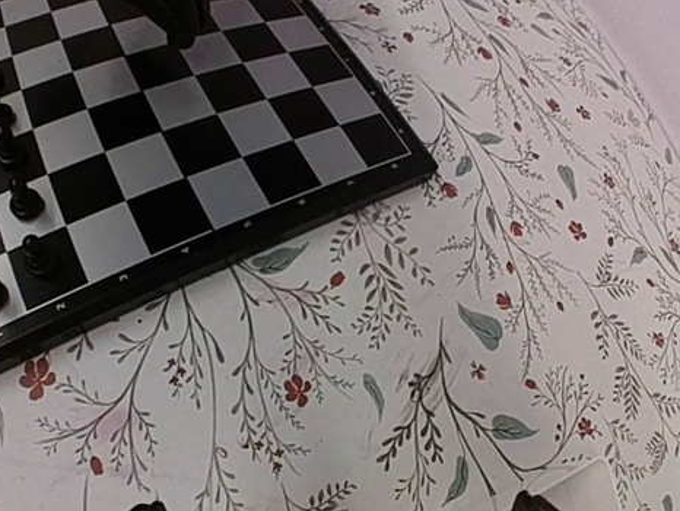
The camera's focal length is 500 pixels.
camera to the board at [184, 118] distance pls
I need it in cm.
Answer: 25.1 centimeters.
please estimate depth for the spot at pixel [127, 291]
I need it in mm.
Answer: 206 millimeters.
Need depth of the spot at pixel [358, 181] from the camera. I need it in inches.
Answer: 10.6 inches.
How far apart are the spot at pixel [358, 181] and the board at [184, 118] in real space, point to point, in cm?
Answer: 10.0 centimeters.
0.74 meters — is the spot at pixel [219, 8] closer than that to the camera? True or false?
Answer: True.
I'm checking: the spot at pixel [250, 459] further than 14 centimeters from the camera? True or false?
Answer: True.
